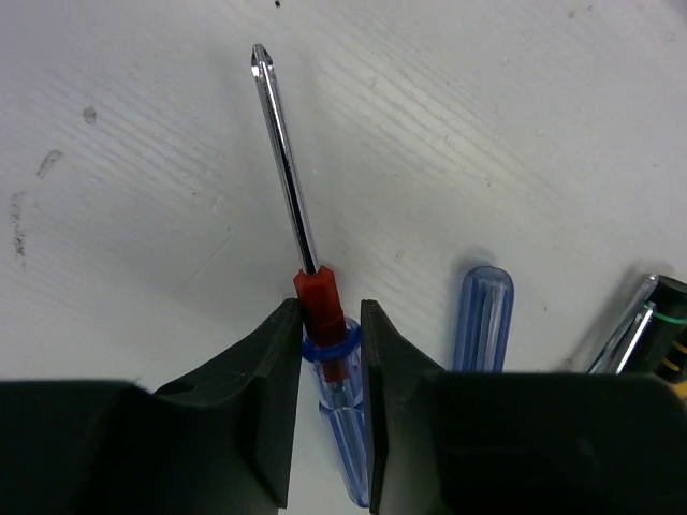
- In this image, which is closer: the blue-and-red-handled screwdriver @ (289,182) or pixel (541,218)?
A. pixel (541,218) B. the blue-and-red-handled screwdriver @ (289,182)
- B
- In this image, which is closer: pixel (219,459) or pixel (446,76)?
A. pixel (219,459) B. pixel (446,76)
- A
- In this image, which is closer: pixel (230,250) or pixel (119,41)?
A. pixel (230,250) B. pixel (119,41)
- B
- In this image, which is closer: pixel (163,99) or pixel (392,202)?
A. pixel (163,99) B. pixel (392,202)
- A
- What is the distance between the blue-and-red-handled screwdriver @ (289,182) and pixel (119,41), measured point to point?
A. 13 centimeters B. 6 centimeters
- B
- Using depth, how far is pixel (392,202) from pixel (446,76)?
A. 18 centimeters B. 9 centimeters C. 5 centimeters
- C
